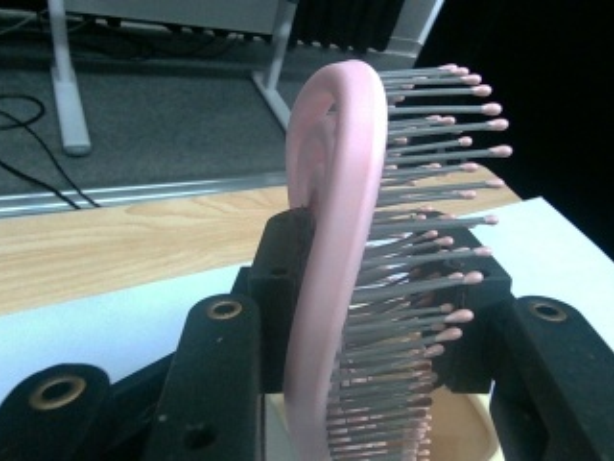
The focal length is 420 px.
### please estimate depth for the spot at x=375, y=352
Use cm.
From the lens, the spot at x=375, y=352 is about 8.0 cm away.

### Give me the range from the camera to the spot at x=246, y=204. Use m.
The range from the camera to the spot at x=246, y=204 is 0.394 m.

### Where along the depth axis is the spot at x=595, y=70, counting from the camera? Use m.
In this image, the depth of the spot at x=595, y=70 is roughly 0.920 m.

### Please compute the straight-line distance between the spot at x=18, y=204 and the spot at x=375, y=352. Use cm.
Between the spot at x=18, y=204 and the spot at x=375, y=352, the distance is 121.7 cm.

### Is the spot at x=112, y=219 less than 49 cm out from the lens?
Yes

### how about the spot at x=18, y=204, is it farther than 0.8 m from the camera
Yes

